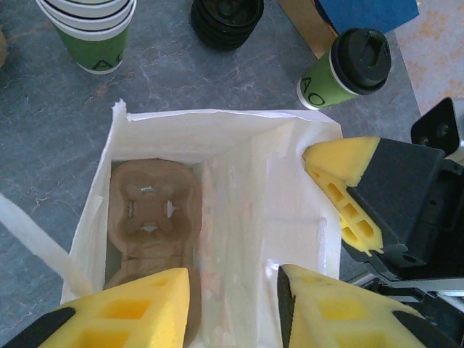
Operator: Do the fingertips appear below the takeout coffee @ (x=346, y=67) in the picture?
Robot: Yes.
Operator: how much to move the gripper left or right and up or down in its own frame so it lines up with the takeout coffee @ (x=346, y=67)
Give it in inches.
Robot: The in-plane displacement from the gripper axis to the takeout coffee @ (x=346, y=67) amounts to 5.5 in to the right and 1.5 in up.
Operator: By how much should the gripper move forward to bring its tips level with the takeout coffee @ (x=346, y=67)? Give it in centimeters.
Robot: The takeout coffee @ (x=346, y=67) is 30.7 cm ahead.
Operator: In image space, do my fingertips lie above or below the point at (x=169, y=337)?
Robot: In the image, the fingertips are above the point at (x=169, y=337).
